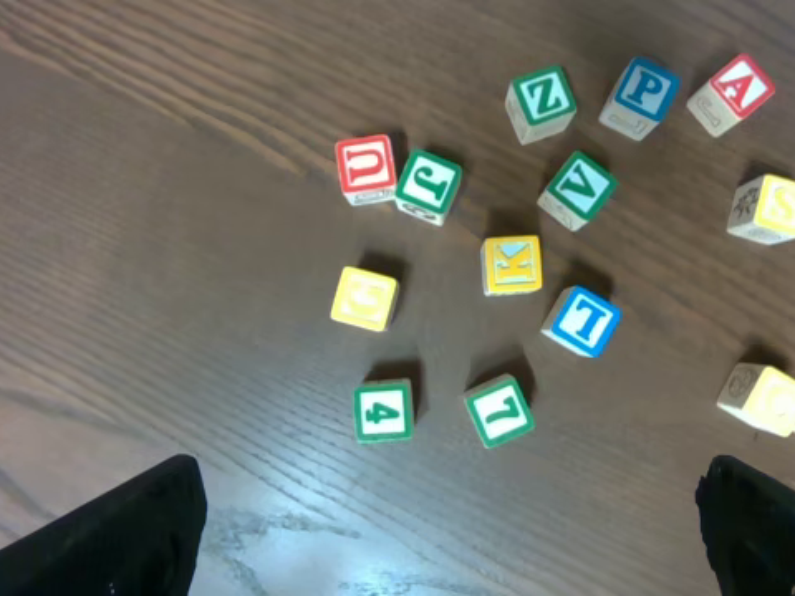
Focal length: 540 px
If my eyes are on the yellow block at <365, 297> and I'm where the camera is, should I glance left or right to spot the plain wooden cube at <762, 398>?
[1] right
[2] left
1
From the camera's view, which of the two is not the leftmost: the yellow block at <365, 297> or the plain wooden cube at <762, 398>?
[1] the plain wooden cube
[2] the yellow block
1
Scanning this photo from top to bottom, which of the yellow block at <365, 297> or the plain wooden cube at <762, 398> do you reach last?
[1] the plain wooden cube
[2] the yellow block
1
